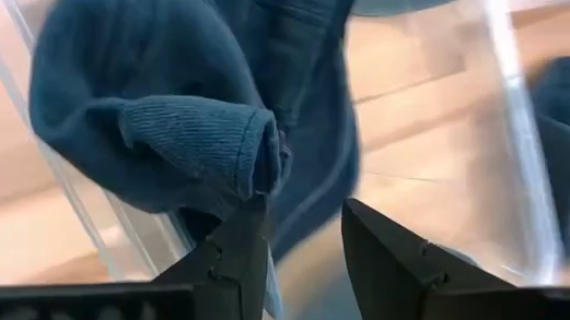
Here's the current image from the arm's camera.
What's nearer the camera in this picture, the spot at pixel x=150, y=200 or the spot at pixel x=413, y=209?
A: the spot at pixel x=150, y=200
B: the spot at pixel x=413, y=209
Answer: A
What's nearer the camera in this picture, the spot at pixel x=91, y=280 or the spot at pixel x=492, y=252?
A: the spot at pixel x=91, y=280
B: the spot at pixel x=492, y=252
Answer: A
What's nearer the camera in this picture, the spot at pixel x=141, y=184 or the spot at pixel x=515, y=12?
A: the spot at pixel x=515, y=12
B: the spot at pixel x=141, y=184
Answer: B
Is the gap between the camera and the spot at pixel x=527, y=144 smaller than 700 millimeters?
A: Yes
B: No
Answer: A
